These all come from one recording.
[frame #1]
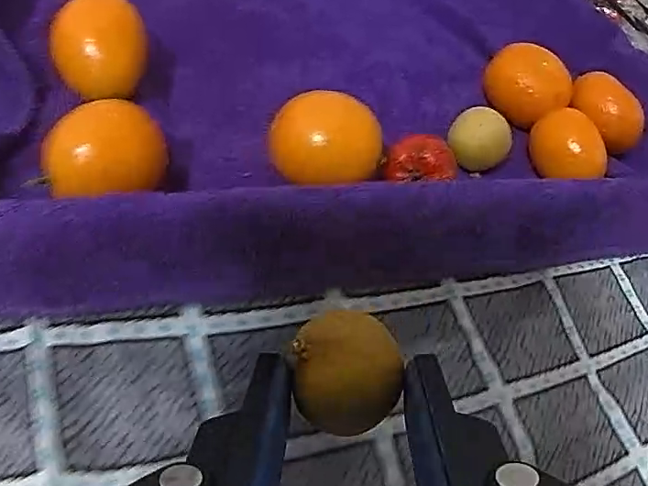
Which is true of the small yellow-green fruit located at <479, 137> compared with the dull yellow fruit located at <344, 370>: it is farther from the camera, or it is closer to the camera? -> farther
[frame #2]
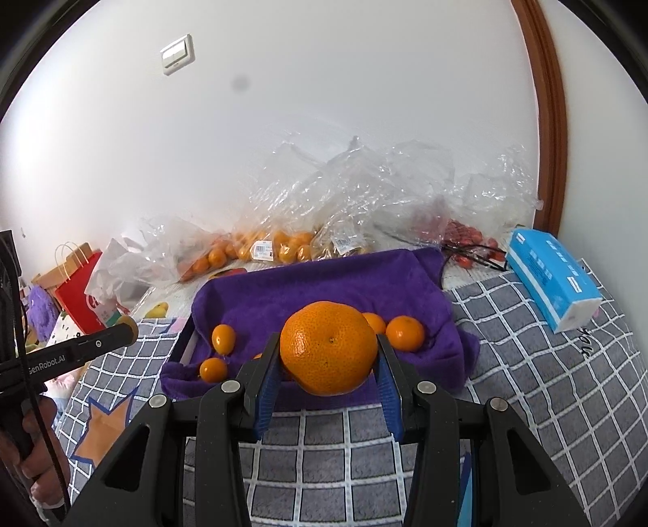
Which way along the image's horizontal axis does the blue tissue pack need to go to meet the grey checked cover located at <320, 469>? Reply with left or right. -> left
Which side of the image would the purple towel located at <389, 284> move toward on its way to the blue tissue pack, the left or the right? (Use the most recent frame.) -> right
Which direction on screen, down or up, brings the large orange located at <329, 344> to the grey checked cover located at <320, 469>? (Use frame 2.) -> down
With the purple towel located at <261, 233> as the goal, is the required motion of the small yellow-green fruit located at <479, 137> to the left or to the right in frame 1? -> left
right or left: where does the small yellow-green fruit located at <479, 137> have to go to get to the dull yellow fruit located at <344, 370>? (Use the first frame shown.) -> left
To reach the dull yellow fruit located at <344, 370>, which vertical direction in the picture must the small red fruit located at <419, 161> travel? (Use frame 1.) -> down
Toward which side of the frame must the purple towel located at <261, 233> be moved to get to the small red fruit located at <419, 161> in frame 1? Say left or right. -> right
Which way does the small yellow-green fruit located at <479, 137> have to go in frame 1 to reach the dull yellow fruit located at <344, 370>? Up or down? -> down
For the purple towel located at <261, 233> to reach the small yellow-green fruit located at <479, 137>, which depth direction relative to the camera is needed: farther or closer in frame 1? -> farther
